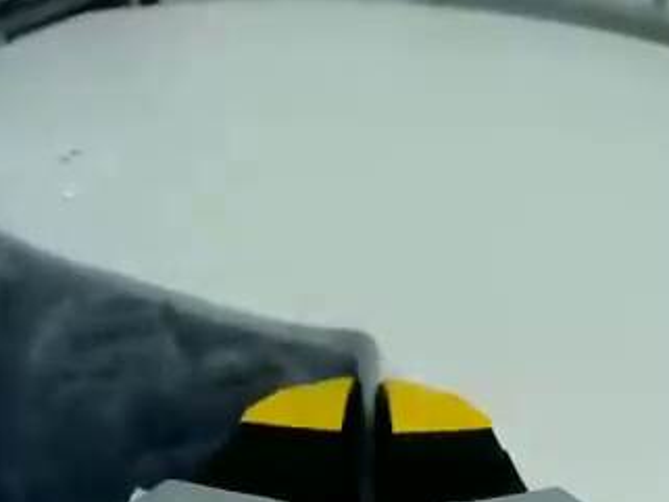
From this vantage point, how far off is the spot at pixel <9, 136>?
It's roughly 12.0 inches from the lens.

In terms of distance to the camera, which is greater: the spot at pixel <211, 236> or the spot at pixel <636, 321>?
It would be the spot at pixel <211, 236>.

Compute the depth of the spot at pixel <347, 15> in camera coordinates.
Roughly 22.7 inches.

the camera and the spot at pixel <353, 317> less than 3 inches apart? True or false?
false

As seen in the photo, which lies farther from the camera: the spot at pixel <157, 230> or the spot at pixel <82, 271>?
It's the spot at pixel <157, 230>.

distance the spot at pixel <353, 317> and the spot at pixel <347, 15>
Around 21.8 inches.

